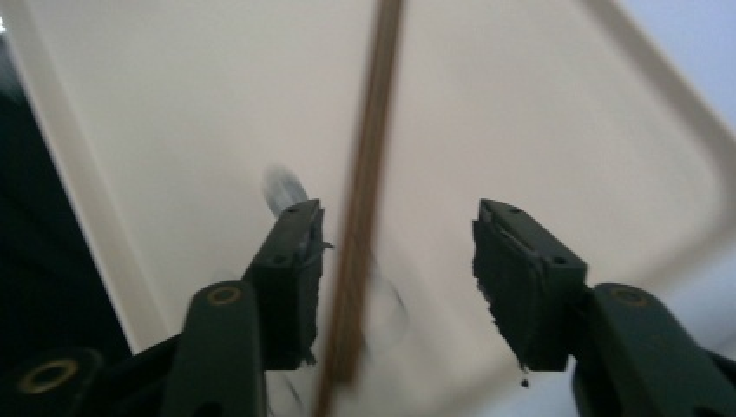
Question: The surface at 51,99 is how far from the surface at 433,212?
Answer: 0.204 m

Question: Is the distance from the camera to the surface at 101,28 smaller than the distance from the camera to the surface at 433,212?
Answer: no

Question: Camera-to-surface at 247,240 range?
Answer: 0.176 m

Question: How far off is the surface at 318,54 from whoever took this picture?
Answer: 0.194 m

